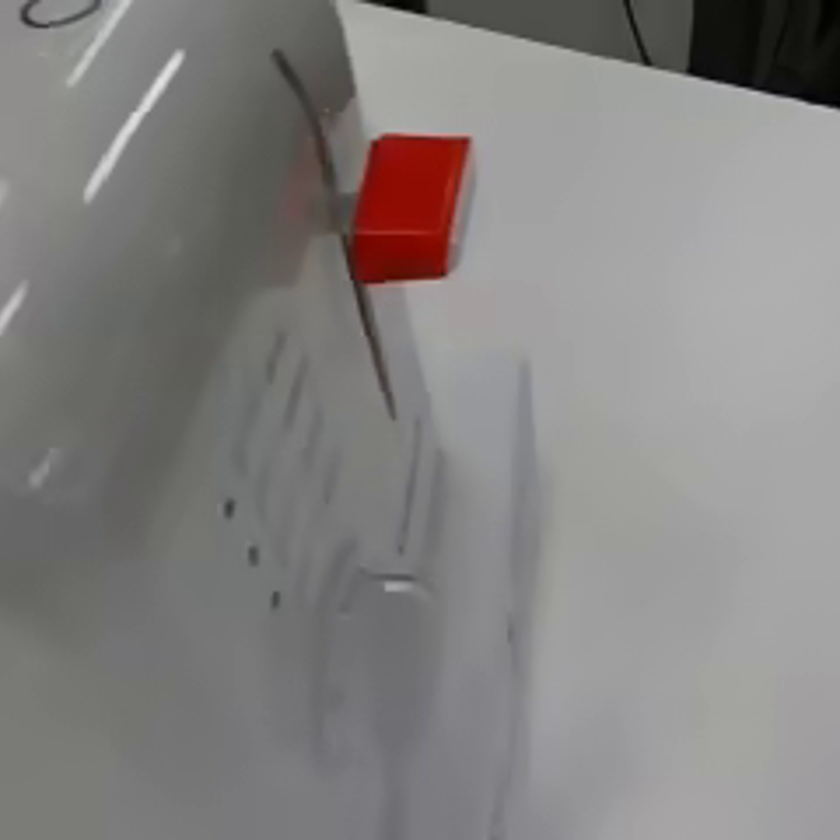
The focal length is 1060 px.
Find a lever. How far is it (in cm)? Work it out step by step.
Location: (407, 208)
Opposite edges: (351, 210), (463, 210)
Apparent size = 463 − 351 = 112 px
True size ≈ 2.2 cm
Depth = focal length × true size ÷ apparent size = 1060 × 2.2 ÷ 112 = 20.8 cm
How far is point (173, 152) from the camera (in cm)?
16.4
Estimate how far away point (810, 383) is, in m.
0.430
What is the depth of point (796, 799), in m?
0.328
